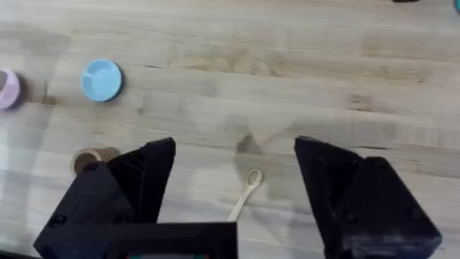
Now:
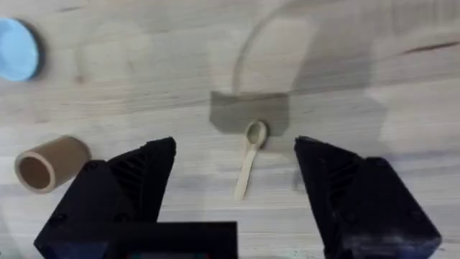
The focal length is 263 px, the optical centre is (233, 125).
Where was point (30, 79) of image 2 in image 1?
[105, 102]
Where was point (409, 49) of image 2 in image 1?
[360, 145]
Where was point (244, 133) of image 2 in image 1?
[246, 176]
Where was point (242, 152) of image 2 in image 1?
[241, 189]
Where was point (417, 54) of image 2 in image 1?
[365, 149]
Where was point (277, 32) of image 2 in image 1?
[283, 115]
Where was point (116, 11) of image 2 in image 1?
[184, 77]
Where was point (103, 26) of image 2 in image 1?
[171, 83]
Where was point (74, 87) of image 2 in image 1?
[134, 115]
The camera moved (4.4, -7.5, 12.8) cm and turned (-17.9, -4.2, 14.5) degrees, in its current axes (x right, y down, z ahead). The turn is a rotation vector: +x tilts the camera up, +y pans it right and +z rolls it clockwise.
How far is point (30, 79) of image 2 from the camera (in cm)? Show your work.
In image 1: (105, 102)
Lens distortion: small
Without the rotation = (105, 102) rotated by (17.9, 4.2, -14.5) degrees = (109, 50)
Disparity in x = 109 - 30 = 79 px
Pixels from centre = 109 - 233 = -124 px
Depth = (focal length * move right - pixels from centre * move ahead) / disparity = (263 * 4.4 - (-124) * 12.8) / 79 = (1157.2 - (-1587.2)) / 79 = 2744.4 / 79 = 34.7 cm
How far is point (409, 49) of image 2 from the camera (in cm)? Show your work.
In image 1: (360, 145)
Lens distortion: small
Without the rotation = (360, 145) rotated by (17.9, 4.2, -14.5) degrees = (381, 23)
Disparity in x = 381 - 409 = -28 px
Pixels from centre = 381 - 233 = 148 px
Depth = (focal length * move right - pixels from centre * move ahead) / disparity = (263 * 4.4 - 148 * 12.8) / (-28) = (1157.2 - 1894.4) / (-28) = -737.2 / (-28) = 26.3 cm
